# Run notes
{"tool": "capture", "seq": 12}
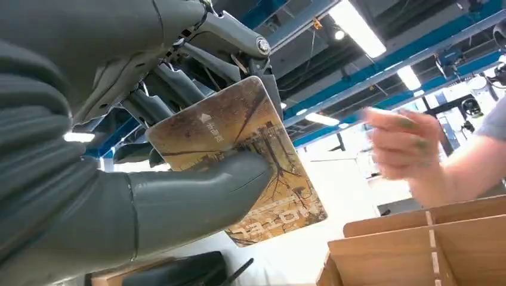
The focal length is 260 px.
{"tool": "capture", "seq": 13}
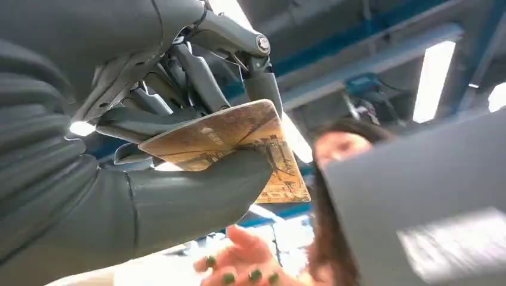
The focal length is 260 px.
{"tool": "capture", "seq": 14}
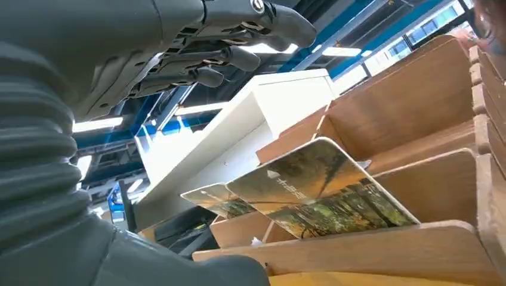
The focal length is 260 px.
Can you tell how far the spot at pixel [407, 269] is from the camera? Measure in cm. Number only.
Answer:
7.9
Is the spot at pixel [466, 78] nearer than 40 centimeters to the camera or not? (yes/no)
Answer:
Yes.
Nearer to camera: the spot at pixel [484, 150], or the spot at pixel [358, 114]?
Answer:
spot at pixel [484, 150]
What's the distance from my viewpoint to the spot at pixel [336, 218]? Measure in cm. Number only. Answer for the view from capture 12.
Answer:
38.2
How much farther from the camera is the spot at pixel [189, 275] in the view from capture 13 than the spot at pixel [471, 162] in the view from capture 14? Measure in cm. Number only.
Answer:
44.4
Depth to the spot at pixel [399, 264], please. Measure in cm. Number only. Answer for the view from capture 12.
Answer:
23.3
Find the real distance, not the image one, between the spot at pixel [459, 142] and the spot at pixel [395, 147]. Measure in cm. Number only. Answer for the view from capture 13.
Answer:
4.0
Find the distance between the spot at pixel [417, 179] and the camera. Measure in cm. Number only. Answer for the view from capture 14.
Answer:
9.5
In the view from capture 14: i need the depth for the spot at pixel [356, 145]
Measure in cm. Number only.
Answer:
20.7
